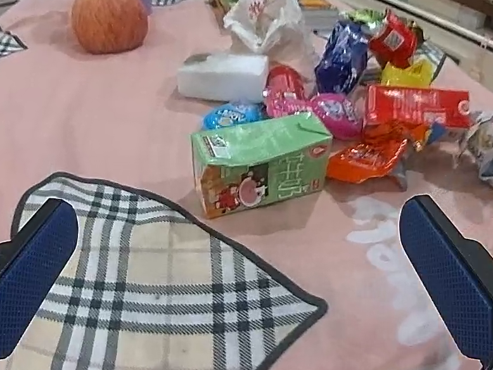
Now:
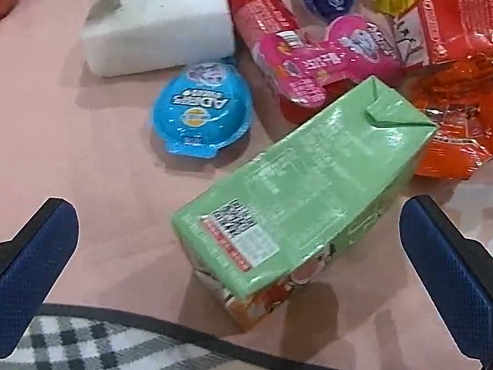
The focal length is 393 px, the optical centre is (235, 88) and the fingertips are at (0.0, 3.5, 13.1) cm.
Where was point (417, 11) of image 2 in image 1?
[367, 92]
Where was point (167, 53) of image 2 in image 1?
[223, 91]
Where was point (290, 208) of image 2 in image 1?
[243, 147]
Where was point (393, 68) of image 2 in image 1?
[352, 129]
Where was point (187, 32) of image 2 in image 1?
[236, 81]
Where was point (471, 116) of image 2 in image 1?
[376, 153]
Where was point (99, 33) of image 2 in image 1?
[187, 70]
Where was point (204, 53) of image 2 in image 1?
[244, 96]
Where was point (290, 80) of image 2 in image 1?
[274, 109]
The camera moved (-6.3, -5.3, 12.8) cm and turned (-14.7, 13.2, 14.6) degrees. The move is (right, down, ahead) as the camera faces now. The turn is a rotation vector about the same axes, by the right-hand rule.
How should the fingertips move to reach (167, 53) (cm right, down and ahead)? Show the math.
In image 1: (223, 91)
Lens distortion: small
With the camera's turn undone = (223, 91) rotated by (14.7, -13.2, -14.6) degrees = (117, 2)
Shift in y = 2 - 53 = -51 px
Pixels from centre = 2 - 88 = -86 px
Depth = (focal length * move down - pixels from centre * move ahead) / shift = (393 * (-5.3) - (-86) * 12.8) / (-51) = (-2082.9 - (-1100.8)) / (-51) = -982.1 / (-51) = 19.3 cm
Right of the camera = (x - centre x) * depth / focal length = (167 - 235) * 19.3 / 393 = -3.3 cm
Down from the camera = (y - centre y) * depth / focal length = (53 - 88) * 19.3 / 393 = -1.7 cm
Offset = (right, down, depth) - fingertips = (-3.3, -1.7, 19.3) - (0.0, 3.5, 13.1) = (-3.3, -5.2, 6.2) cm
Would the fingertips close on that exact spot? no
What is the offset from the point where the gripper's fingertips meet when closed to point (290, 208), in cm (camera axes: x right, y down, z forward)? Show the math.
In image 1: (243, 147)
Lens distortion: small
With the camera's turn undone = (243, 147) rotated by (14.7, -13.2, -14.6) degrees = (154, 54)
Shift in y = 54 - 208 = -154 px
Pixels from centre = 54 - 88 = -34 px
Depth = (focal length * move down - pixels from centre * move ahead) / shift = (393 * (-5.3) - (-34) * 12.8) / (-154) = (-2082.9 - (-435.2)) / (-154) = -1647.7 / (-154) = 10.7 cm
Right of the camera ≈ 1.6 cm
Down from the camera ≈ 3.4 cm
Offset = (right, down, depth) - fingertips = (1.6, 3.4, 10.7) - (0.0, 3.5, 13.1) = (1.6, -0.1, -2.4) cm
Would the fingertips close on that exact spot? yes
